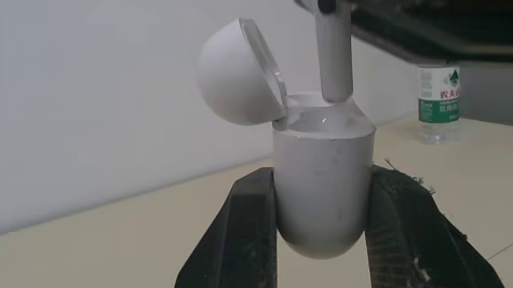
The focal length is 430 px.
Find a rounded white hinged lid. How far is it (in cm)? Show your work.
Pixel: (238, 72)
Edges: (216, 33), (260, 122)
Apparent size = √((260 - 216)² + (122 - 33)²) = 99 px
Actual size ≈ 1.8 cm
Distance = focal length × actual size / apparent size = 430 × 1.8 / 99 = 7.8 cm
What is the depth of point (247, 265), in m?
0.06
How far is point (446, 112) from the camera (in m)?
0.69
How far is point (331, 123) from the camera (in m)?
0.08
